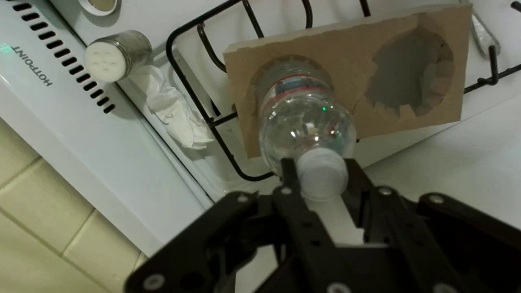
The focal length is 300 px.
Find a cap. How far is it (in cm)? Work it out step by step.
Pixel: (320, 164)
Endpoints: (317, 148), (328, 199)
Apparent span = sqrt((328 - 317)^2 + (199 - 148)^2) = 52 px
Physical span ≈ 2.7 cm
Depth = focal length * physical span / apparent span = 300 * 2.7 / 52 = 15.6 cm
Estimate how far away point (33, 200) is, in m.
0.302
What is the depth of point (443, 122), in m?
0.294
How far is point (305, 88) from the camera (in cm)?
21.0
